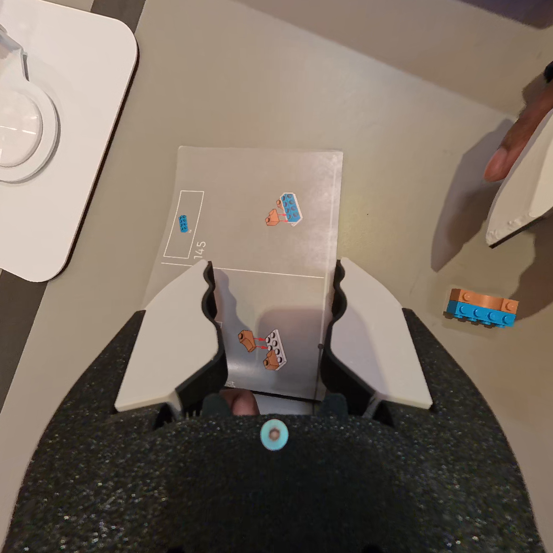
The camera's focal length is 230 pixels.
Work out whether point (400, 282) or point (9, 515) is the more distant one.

Point (9, 515).

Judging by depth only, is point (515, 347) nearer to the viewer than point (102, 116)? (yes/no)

Yes.

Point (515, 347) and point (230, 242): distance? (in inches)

7.9 in.

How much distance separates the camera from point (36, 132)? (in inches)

7.5 in.

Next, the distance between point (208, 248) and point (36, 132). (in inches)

7.0 in.

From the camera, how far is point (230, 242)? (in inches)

6.6 in.

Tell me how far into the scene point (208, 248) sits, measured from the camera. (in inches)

6.6 in.

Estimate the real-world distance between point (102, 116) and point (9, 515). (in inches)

13.7 in.

